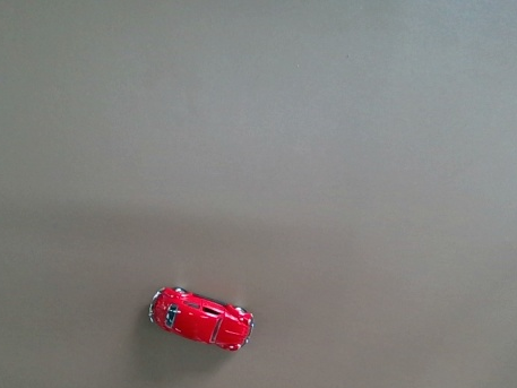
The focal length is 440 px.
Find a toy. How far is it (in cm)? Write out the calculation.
Pixel: (200, 317)
Opposite edges: (150, 303), (249, 333)
Span in the image = √((249 − 150)² + (333 − 303)²) = 103 px
Actual span ≈ 11.0 cm
Depth = focal length × actual span ÷ span in the image = 440 × 11.0 ÷ 103 = 47.0 cm
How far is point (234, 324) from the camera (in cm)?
46.3
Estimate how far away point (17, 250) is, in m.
0.463
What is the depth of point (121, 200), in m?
0.455
